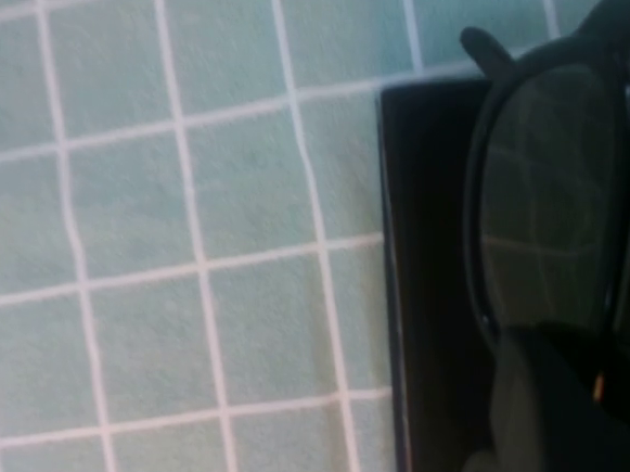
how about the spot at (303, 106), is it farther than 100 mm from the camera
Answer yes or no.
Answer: yes
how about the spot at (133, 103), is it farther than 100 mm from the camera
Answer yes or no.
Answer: yes
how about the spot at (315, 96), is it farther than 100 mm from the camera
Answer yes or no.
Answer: yes
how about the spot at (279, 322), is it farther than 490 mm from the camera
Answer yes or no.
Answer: no
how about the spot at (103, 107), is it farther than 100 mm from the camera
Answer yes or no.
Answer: yes
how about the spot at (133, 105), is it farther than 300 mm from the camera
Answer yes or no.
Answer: no
